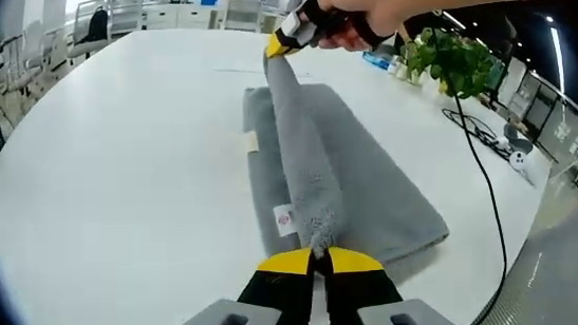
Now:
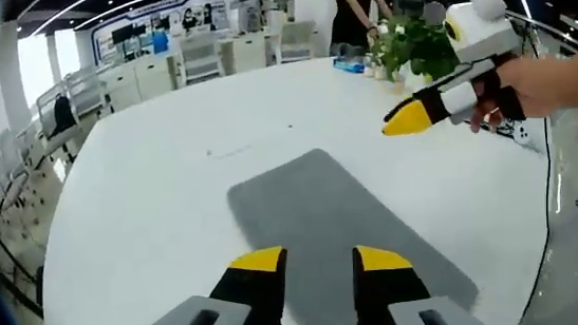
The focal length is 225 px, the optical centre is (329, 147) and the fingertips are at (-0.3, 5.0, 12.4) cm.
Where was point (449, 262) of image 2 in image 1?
[424, 198]
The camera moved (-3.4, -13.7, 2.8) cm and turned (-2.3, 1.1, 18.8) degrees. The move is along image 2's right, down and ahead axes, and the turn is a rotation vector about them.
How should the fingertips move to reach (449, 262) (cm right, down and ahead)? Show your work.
In image 1: (424, 198)
Lens distortion: too large to triangulate
Depth ~ 24.3 cm
Right of the camera ~ 16.3 cm
Down from the camera ~ 15.6 cm
From the fingertips = (right, down, depth) - fingertips = (16.3, 15.6, 24.3) - (-0.3, 5.0, 12.4) = (16.6, 10.6, 11.9) cm
Is that point where the fingertips would close? no
